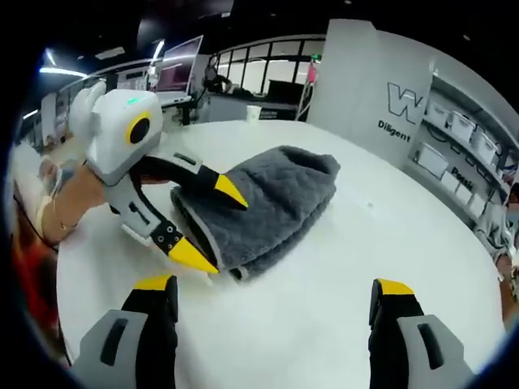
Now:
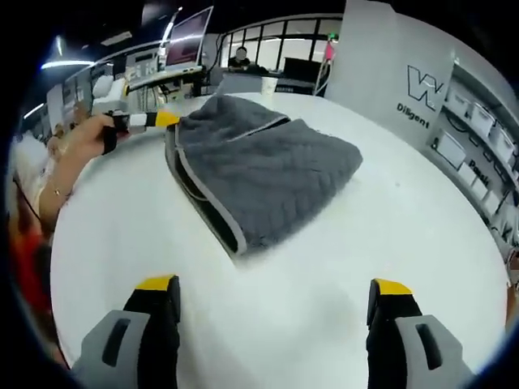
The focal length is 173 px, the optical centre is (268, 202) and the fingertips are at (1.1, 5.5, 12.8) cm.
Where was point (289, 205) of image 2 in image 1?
[273, 232]
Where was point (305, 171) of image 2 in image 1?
[287, 199]
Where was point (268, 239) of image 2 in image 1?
[256, 266]
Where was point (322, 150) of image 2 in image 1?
[301, 180]
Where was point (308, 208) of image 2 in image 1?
[292, 234]
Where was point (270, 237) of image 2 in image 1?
[257, 263]
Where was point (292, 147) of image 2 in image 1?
[274, 179]
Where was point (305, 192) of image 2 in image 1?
[288, 218]
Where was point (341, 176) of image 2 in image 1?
[320, 202]
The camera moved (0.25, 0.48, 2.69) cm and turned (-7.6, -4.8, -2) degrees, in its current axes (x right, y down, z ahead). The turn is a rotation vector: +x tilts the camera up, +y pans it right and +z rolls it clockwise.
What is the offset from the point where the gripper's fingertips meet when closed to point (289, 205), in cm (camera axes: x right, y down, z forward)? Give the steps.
Match in image 1: (273, 232)
Lens distortion: small
Corrected for the turn = (273, 232) rotated by (7.6, 4.8, 2) degrees = (287, 209)
Disparity in y = 209 - 205 = 4 px, too small to triangulate
Depth by eye: about 17.6 cm
Right of the camera = (x - centre x) * depth / focal length = (289 - 268) * 17.6 / 173 = 2.1 cm
Down from the camera = (y - centre y) * depth / focal length = (205 - 202) * 17.6 / 173 = 0.3 cm
Offset = (right, down, depth) - fingertips = (2.1, 0.3, 17.6) - (1.1, 5.5, 12.8) = (1.0, -5.2, 4.8) cm
Would the fingertips close on that exact spot? no
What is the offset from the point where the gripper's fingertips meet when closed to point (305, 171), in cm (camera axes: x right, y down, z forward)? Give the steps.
Match in image 1: (287, 199)
Lens distortion: small
Corrected for the turn = (287, 199) rotated by (7.6, 4.8, 2) degrees = (303, 177)
Disparity in y = 177 - 171 = 6 px, too small to triangulate
Depth by eye: about 20.3 cm
Right of the camera: about 4.4 cm
Down from the camera: about -3.8 cm
Offset = (right, down, depth) - fingertips = (4.4, -3.8, 20.3) - (1.1, 5.5, 12.8) = (3.3, -9.3, 7.5) cm
Would the fingertips close on that exact spot? no
